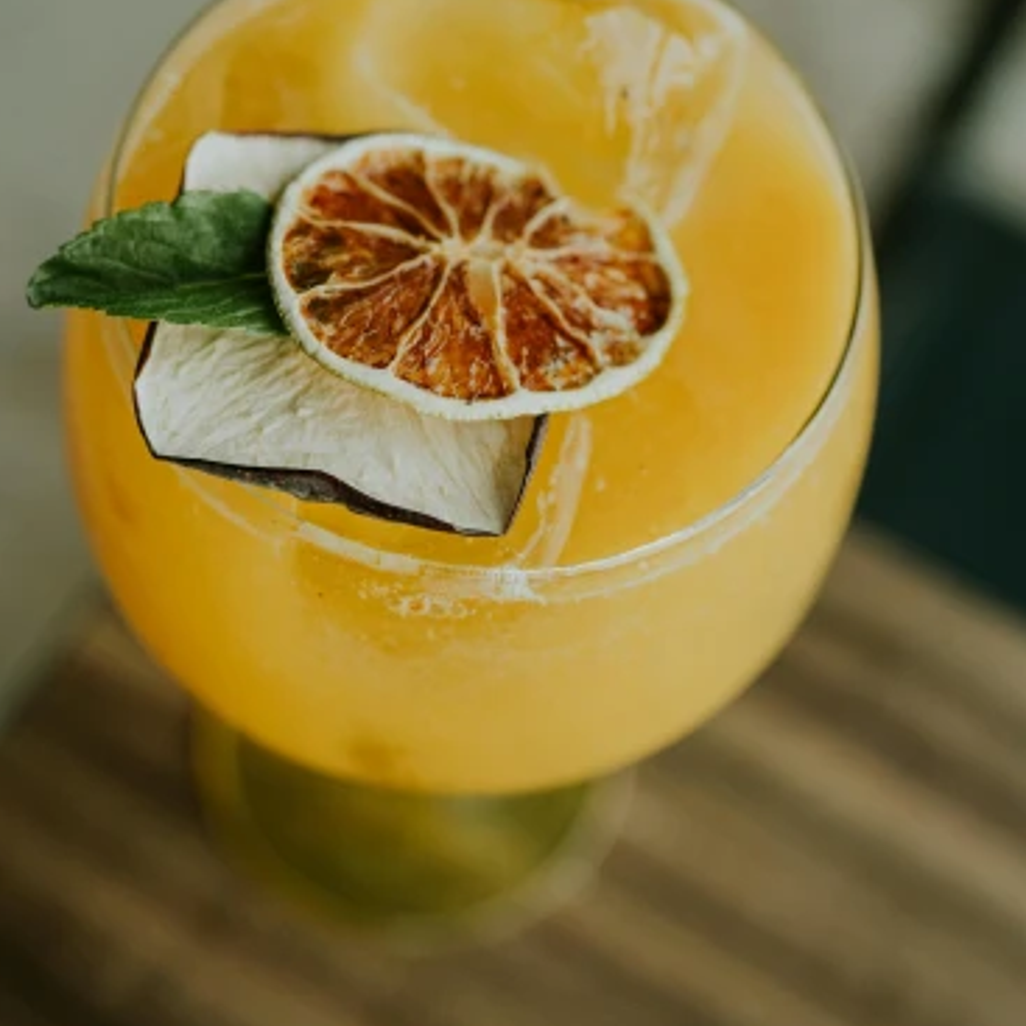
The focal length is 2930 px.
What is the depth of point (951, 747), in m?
0.487
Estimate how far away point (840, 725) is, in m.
0.488
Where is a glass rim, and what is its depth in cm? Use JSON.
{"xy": [770, 471], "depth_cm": 35.9}
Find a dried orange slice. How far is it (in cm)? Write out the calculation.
Position in the image: (468, 280)
Opposite edges: (272, 233), (675, 331)
Span in pixels = √((675 - 272)² + (331 - 233)²) = 415 px
Actual span ≈ 5.0 cm
Distance = focal length × actual span / span in pixels = 2930 × 5.0 / 415 = 35.3 cm
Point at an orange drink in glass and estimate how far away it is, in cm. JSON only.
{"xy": [622, 507], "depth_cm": 35.6}
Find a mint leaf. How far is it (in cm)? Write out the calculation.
Position in the image: (171, 264)
Opposite edges: (34, 275), (264, 258)
Span in pixels = √((264 - 34)² + (275 - 258)²) = 231 px
Actual span ≈ 2.7 cm
Distance = focal length × actual span / span in pixels = 2930 × 2.7 / 231 = 34.2 cm
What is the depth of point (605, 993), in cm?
46.7
